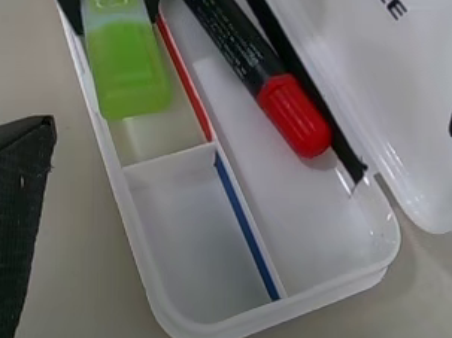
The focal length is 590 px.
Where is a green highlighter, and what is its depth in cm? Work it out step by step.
Pixel: (130, 76)
Endpoints: (84, 24), (145, 10)
Size in the image = sqrt((145 - 84)^2 + (24 - 10)^2) = 63 px
Physical size: about 2.5 cm
Distance from the camera = focal length * physical size / size in the image = 590 * 2.5 / 63 = 23.4 cm
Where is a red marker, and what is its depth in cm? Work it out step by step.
Pixel: (275, 90)
Endpoints: (229, 60), (261, 36)
Size in the image = sqrt((261 - 229)^2 + (60 - 36)^2) = 40 px
Physical size: about 1.7 cm
Distance from the camera = focal length * physical size / size in the image = 590 * 1.7 / 40 = 25.1 cm
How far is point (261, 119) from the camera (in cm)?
24.2
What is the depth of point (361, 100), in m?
0.23
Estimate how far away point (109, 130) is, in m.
0.24
